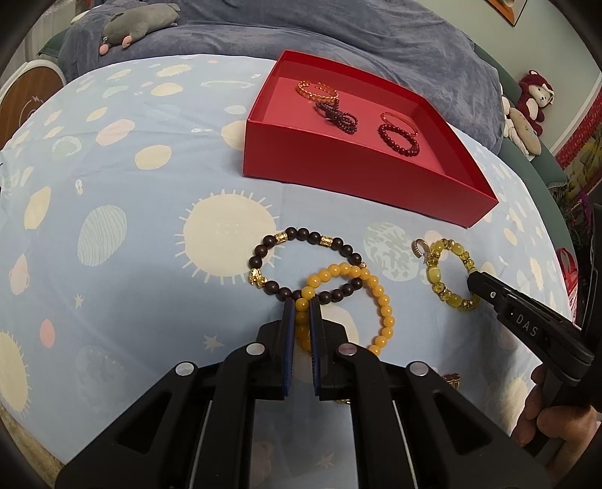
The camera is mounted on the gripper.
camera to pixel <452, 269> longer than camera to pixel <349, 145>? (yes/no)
yes
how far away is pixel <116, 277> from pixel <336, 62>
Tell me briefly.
~36.6 centimetres
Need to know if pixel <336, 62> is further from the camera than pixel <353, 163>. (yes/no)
yes
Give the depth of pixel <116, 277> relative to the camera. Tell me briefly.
Maybe 10.7 centimetres.
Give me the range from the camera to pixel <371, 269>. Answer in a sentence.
Pixel <371, 269> sits about 15.4 centimetres away.
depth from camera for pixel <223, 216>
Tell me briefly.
Looks like 14.6 centimetres.
